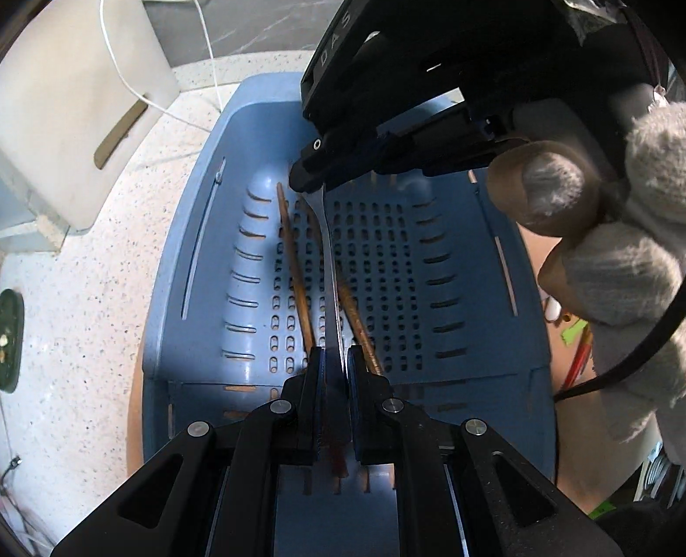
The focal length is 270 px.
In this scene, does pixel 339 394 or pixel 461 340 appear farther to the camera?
pixel 461 340

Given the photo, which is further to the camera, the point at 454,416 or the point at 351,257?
the point at 351,257

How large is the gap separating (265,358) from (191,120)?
31.0 centimetres

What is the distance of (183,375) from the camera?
100 mm

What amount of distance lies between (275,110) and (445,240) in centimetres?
16.0

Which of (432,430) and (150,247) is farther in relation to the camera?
(150,247)

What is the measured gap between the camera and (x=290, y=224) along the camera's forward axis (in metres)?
0.197

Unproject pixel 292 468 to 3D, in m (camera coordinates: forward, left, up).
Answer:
(0.129, 0.029, -0.113)

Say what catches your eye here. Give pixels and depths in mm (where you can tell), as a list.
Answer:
- metal fork (330, 256)
- speckled counter (92, 309)
- white cutting board (74, 120)
- blue slotted basket (464, 264): 170 mm

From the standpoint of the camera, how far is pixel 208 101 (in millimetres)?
281

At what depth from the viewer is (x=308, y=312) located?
172 millimetres

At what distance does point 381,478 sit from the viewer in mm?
130

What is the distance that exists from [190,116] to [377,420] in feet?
1.257

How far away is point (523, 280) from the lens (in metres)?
0.116

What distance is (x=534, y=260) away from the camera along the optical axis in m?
0.187

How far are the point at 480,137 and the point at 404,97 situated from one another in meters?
0.043

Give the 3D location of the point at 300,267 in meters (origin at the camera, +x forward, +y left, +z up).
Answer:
(0.185, 0.030, 0.008)

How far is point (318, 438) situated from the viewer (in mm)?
68
